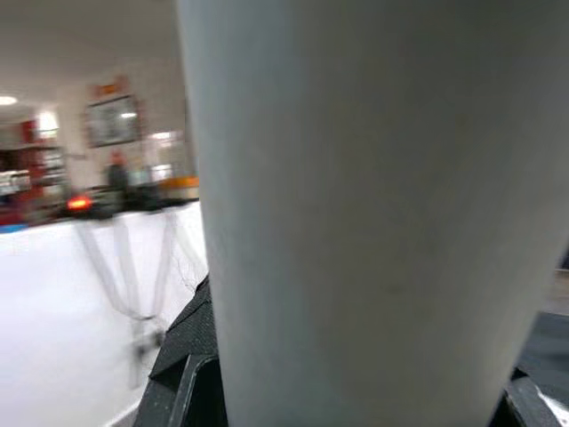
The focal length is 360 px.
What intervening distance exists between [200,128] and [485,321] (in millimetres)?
47

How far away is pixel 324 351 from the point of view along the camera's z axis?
0.164 feet

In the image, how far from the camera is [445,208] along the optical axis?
41 millimetres

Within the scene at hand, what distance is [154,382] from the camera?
6.6cm

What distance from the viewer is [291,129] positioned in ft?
0.133

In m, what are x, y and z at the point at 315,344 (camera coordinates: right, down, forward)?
(0.004, 0.019, 0.050)

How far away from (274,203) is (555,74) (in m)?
0.034

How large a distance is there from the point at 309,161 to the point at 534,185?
0.086 ft

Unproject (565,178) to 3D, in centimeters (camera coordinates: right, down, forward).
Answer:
(3.4, -0.4, 4.3)

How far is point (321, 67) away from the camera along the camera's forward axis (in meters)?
0.038

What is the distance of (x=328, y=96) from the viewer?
0.127 ft

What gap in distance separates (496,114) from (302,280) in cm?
2.9

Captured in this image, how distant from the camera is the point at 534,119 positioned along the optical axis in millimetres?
39

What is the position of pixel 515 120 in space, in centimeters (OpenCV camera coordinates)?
(2.5, -1.0, 3.9)

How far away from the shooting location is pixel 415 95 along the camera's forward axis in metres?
0.038

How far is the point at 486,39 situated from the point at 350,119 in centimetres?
1.5

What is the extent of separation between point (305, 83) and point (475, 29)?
0.058 ft

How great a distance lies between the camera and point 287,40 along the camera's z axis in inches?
1.48
